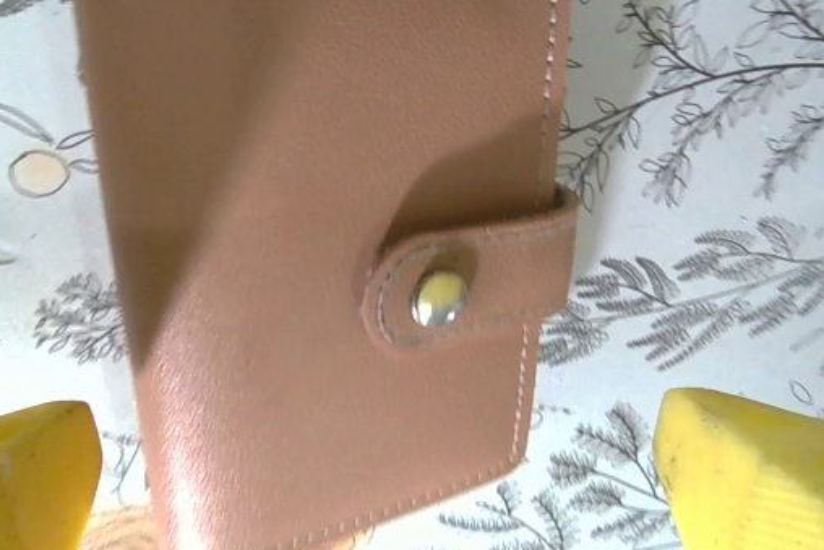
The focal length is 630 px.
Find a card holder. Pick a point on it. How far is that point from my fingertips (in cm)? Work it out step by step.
Where the fingertips would meet: at (376, 427), depth ~ 9.4 cm
Card holder: at (326, 244), depth ~ 9.5 cm
Forward = object depth - fingertip depth = 9.5 - 9.4 = 0.1 cm
Right of the fingertips ~ -0.7 cm
Down from the fingertips ~ -2.7 cm
Distance = sqrt(forward**2 + right**2 + down**2) = sqrt(0.1**2 + (-0.7)**2 + (-2.7)**2) = 2.8 cm
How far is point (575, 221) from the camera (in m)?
0.109
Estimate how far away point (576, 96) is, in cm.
12.5
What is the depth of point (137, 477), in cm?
12.6
